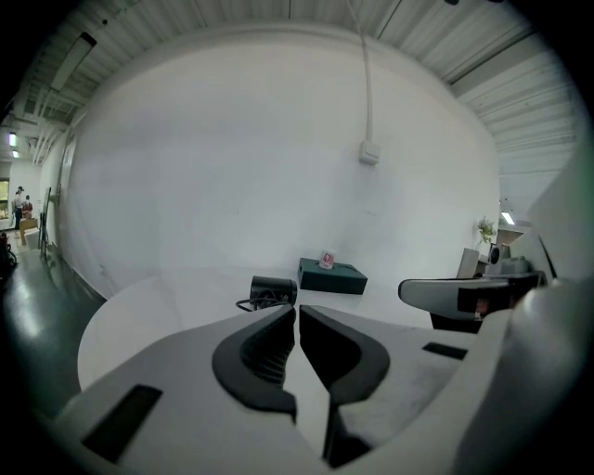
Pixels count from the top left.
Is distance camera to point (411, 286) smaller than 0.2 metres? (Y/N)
Y

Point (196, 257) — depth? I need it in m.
about 0.550 metres

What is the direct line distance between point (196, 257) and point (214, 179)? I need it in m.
about 0.353 metres

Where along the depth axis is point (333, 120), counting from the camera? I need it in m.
about 0.503 metres

